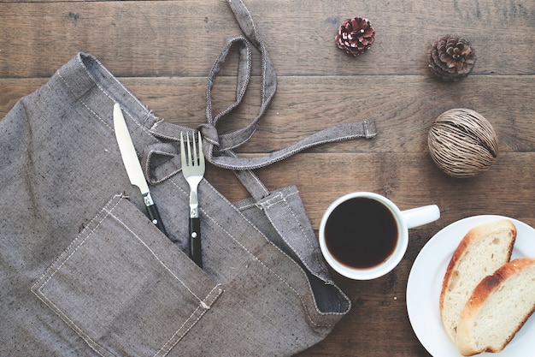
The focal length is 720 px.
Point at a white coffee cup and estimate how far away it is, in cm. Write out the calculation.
Location: (366, 233)
Endpoints: (321, 249), (439, 211)
Span in pixels = √((439 − 321)² + (249 − 211)²) = 124 px
Physical span ≈ 12.3 cm
Depth = focal length × physical span / span in pixels = 720 × 12.3 / 124 = 71.4 cm
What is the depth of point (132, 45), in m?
0.770
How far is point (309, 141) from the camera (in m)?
0.758
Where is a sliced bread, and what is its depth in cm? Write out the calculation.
Location: (473, 267)
Endpoints: (442, 322), (503, 219)
Span in pixels = √((503 − 442)² + (322 − 219)²) = 120 px
Physical span ≈ 12.2 cm
Depth = focal length × physical span / span in pixels = 720 × 12.2 / 120 = 73.2 cm
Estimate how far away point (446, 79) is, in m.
0.768
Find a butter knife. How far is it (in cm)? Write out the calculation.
Location: (134, 166)
Endpoints: (114, 106), (163, 233)
Span in pixels = √((163 − 114)² + (233 − 106)²) = 136 px
Physical span ≈ 14.0 cm
Depth = focal length × physical span / span in pixels = 720 × 14.0 / 136 = 74.1 cm
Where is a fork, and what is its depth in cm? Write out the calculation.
Location: (192, 181)
Endpoints: (187, 133), (197, 264)
Span in pixels = √((197 − 187)² + (264 − 133)²) = 131 px
Physical span ≈ 13.7 cm
Depth = focal length × physical span / span in pixels = 720 × 13.7 / 131 = 75.3 cm
